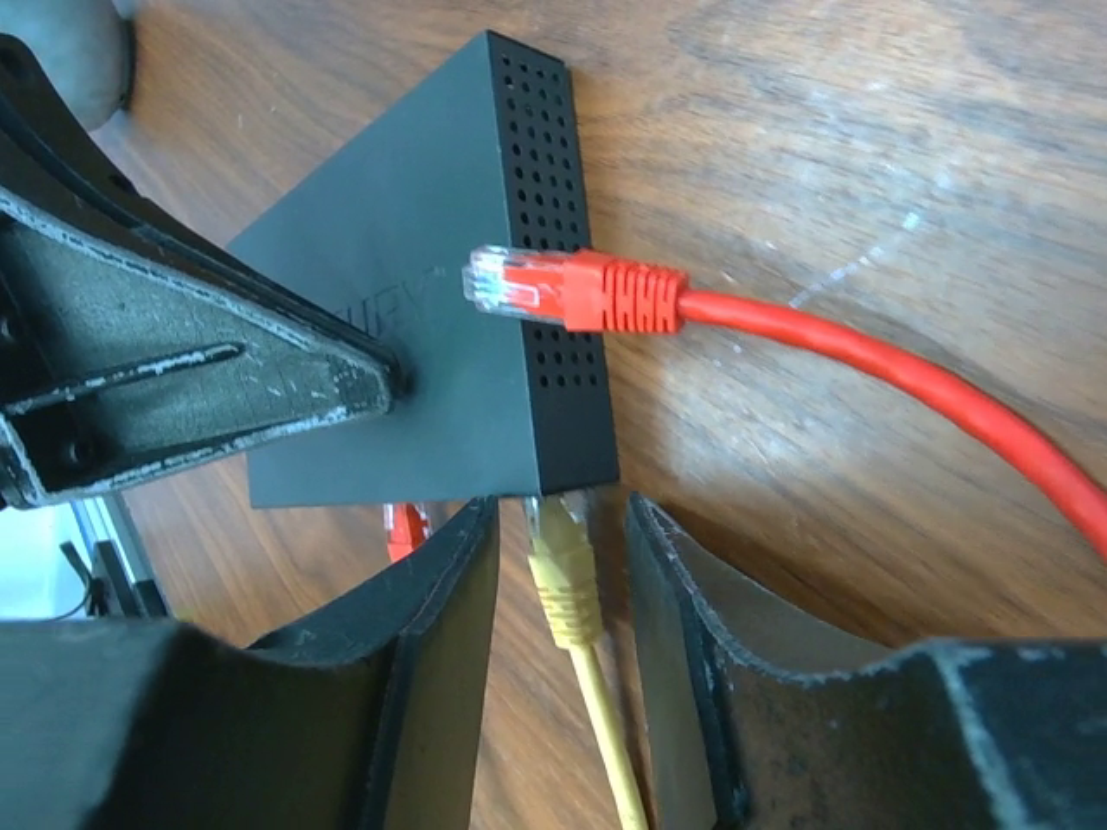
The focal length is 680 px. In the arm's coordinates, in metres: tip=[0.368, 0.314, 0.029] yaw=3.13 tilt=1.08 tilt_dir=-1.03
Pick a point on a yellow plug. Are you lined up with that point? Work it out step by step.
Yellow plug: pixel (563, 580)
Spot straight below the gripper: (560, 507)
Offset right in the image ≈ 0.000 m
Offset up in the image ≈ -0.017 m
Image right, in the arm's axes = (cos(yaw), sin(yaw)) = (cos(3.13), sin(3.13)) = (-1.000, 0.012)
Image up, in the arm's axes = (-sin(yaw), cos(yaw)) = (-0.012, -1.000)
Move = offset right × image right + offset up × image up = 0.000 × (-1.000, 0.012) + (-0.017) × (-0.012, -1.000) = (0.000, 0.017) m
Target = tip + move = (0.368, 0.314) + (0.000, 0.017) = (0.368, 0.331) m
Distance to move = √(0.000² + 0.017²) = 0.017 m
Lined up (within 0.02 m)? 0.017 < 0.02, so yes
